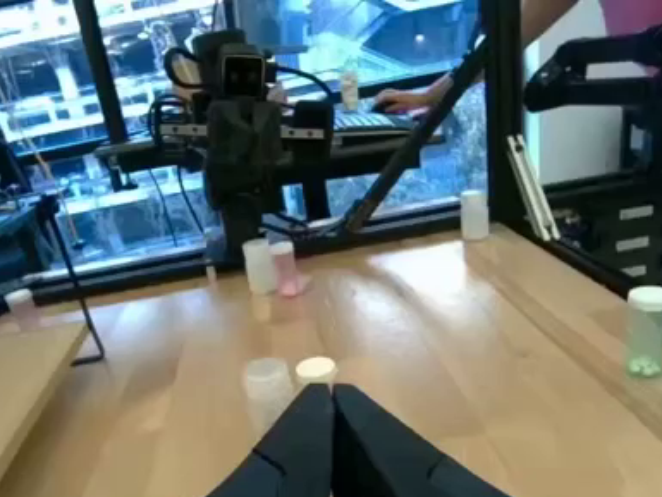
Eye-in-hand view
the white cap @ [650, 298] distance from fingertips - 365 millimeters.
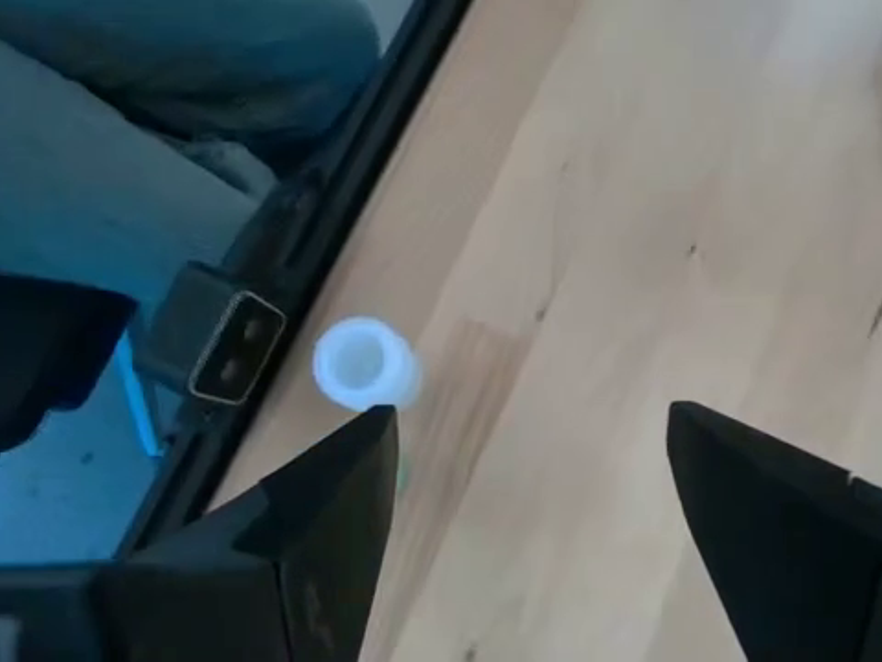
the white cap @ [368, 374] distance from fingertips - 110 millimeters.
